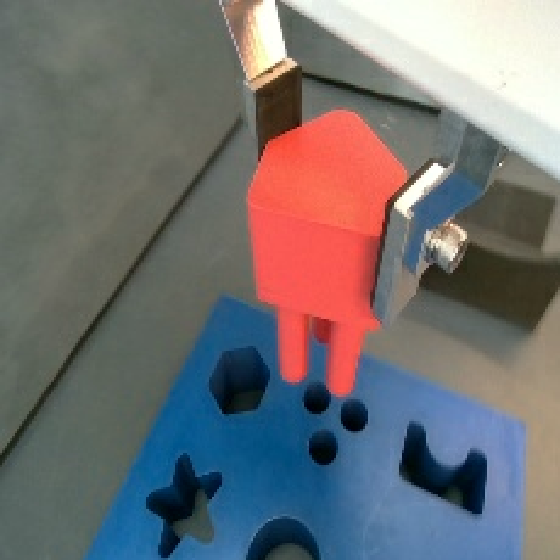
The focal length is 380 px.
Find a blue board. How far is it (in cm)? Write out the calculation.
Pixel: (405, 493)
Endpoints: (137, 461), (524, 461)
Apparent span = 524 - 137 = 387 px
Real span ≈ 24.2 cm
Distance from the camera = focal length × real span / apparent span = 380 × 24.2 / 387 = 23.8 cm
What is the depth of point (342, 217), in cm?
12.7
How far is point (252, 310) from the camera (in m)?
0.291
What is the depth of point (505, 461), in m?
0.234
